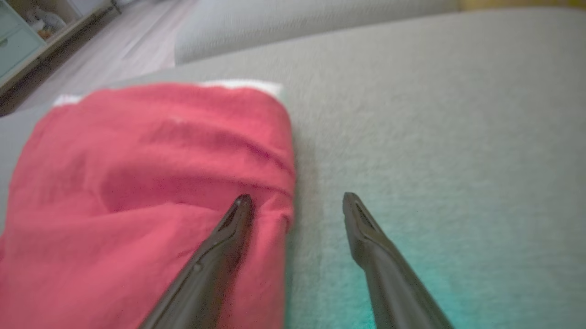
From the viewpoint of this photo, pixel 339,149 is 15.5 cm away.
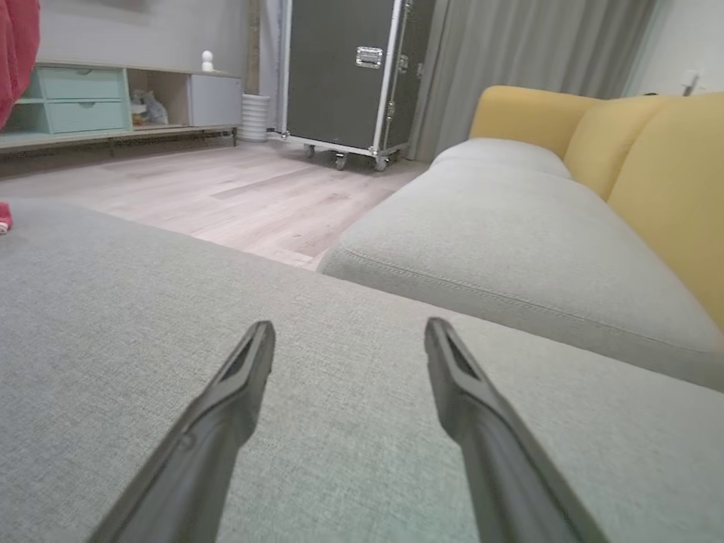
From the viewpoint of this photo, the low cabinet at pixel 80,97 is 179.7 cm away.
